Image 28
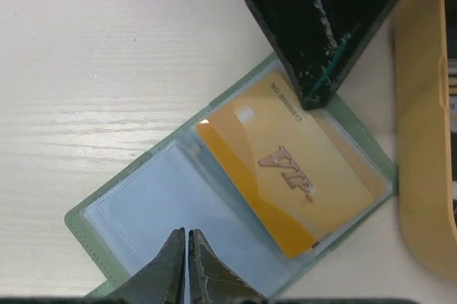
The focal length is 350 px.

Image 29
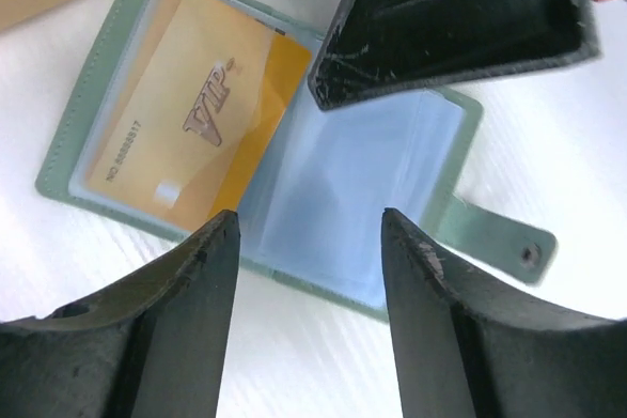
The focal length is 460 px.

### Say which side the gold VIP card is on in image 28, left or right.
right

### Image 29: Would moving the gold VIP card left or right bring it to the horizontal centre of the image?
right

